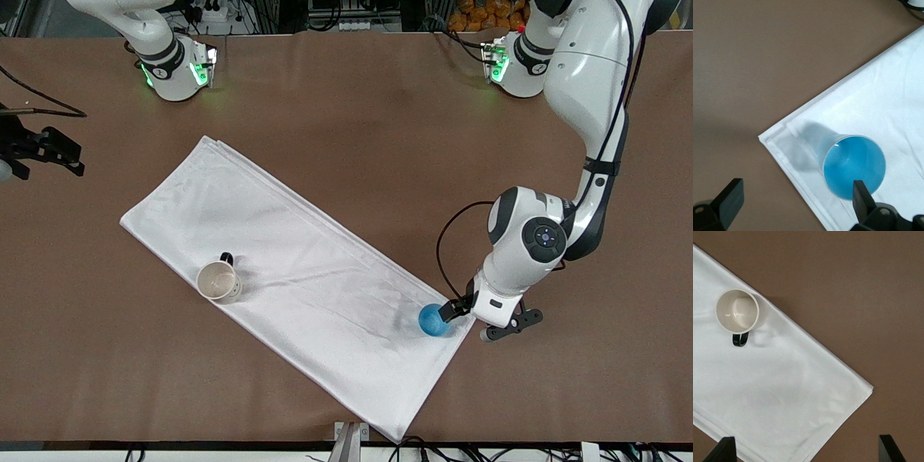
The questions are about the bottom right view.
- Tell me the distance from the viewpoint to the mug near (738, 310). Round it.
- 60 centimetres
- is the spot at pixel (856, 390) further away than 30 centimetres from cam
(yes/no)
- yes
- Please tell me the depth of the spot at pixel (892, 238) as seen from the camera. Round it.
- 55 centimetres
- The spot at pixel (750, 436) is how far from the camera? Round it.
- 62 centimetres
- I want to know how far the spot at pixel (778, 424) is from the camera. Round it.
- 61 centimetres
- Does the gap between the lens and the spot at pixel (824, 438) exceed 100 centimetres? (yes/no)
- no
